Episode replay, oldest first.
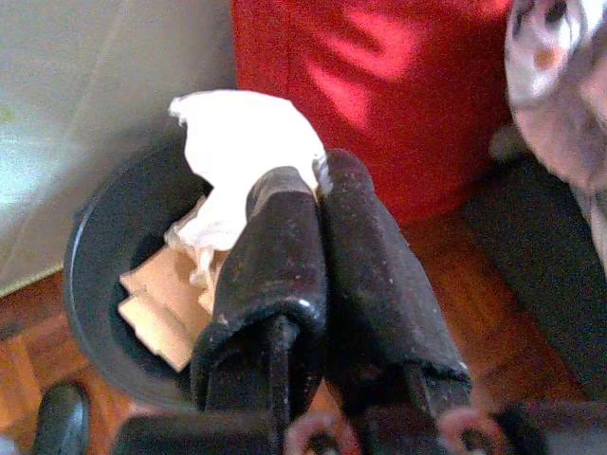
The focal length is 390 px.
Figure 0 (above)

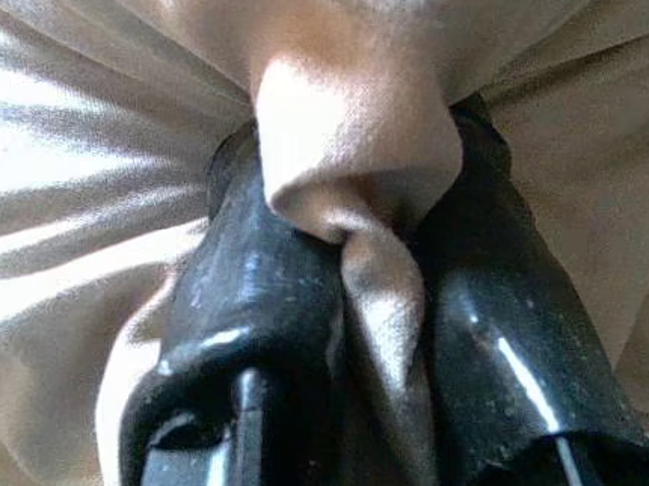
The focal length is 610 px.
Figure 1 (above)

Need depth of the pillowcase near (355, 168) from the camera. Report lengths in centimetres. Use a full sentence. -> In camera coordinates, the pillowcase near (355, 168) has a depth of 5.4 centimeters.
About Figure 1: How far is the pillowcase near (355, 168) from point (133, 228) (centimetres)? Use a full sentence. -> The 3D distance between the pillowcase near (355, 168) and point (133, 228) comes to 4.8 centimeters.
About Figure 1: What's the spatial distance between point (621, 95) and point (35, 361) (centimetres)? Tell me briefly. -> The Euclidean distance from point (621, 95) to point (35, 361) measures 9.3 centimeters.
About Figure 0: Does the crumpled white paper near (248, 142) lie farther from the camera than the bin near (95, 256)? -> no
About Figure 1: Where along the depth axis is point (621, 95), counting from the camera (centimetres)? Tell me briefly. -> By my estimate, point (621, 95) is 8.8 centimeters from the camera.
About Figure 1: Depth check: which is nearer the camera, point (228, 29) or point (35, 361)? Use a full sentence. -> Between point (228, 29) and point (35, 361), the one more in the foreground is point (228, 29).
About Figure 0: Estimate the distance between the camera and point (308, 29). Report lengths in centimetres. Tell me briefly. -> The distance between the lens and point (308, 29) is 28.4 centimeters.
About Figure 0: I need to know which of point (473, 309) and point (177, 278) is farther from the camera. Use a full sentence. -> Of point (473, 309) and point (177, 278), the one sitting further away is point (473, 309).
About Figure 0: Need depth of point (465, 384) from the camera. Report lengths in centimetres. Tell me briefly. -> The distance from the camera to point (465, 384) is 6.0 centimeters.
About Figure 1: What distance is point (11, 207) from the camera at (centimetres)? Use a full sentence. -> The estimated depth of point (11, 207) from the camera is 8.9 centimeters.
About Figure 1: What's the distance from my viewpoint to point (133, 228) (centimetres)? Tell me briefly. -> Looking through the camera, point (133, 228) is about 9.0 centimeters away.
